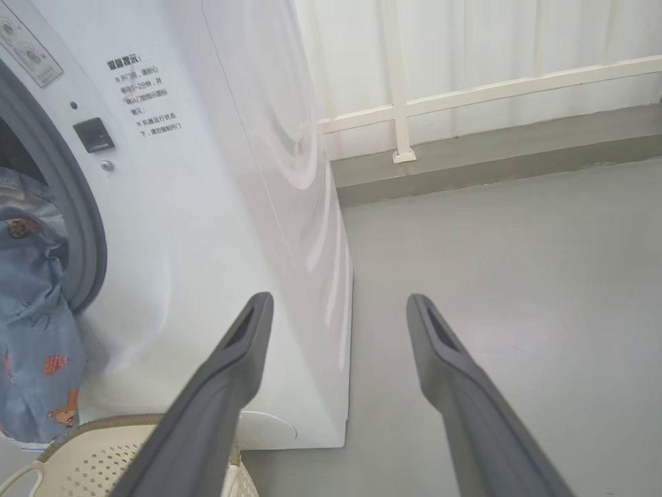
For the basket at <96, 462> and the spot at <523, 273>, whose distance to the camera is larger?

the spot at <523, 273>

For the washing machine at <199, 228> and the white railing at <511, 87>, whose distance to the camera is larger?

the white railing

For the clothes at <7, 304> and the spot at <478, 306>, whose distance to the camera is larger?

the spot at <478, 306>

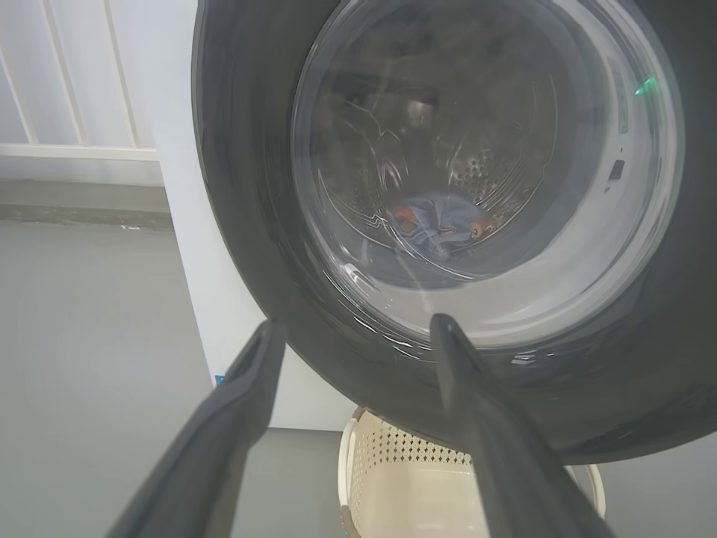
For the spot at <78, 392> and the spot at <690, 512>, whose distance to the camera is larger?

the spot at <78, 392>

For the spot at <14, 224> and the spot at <648, 441>, whose distance to the camera is larger?

the spot at <14, 224>

For the spot at <85, 206> and the spot at <107, 424>, whose distance to the camera is larger?

the spot at <85, 206>

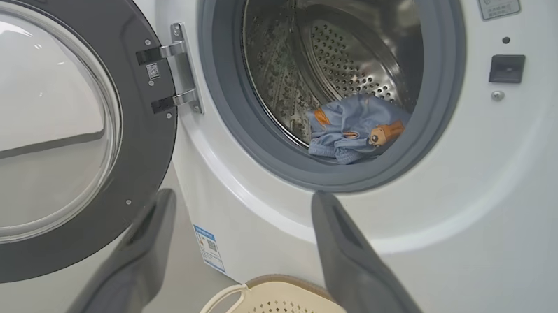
For the spot at <346, 19> and the spot at <318, 142>, whose distance to the camera is larger?

the spot at <346, 19>

For the door hinge at <178, 67> and the washing machine at <486, 229>, whose distance to the camera is larger?

the door hinge

For the spot at <284, 198> and the spot at <76, 32>, whose distance to the camera is larger?

the spot at <284, 198>

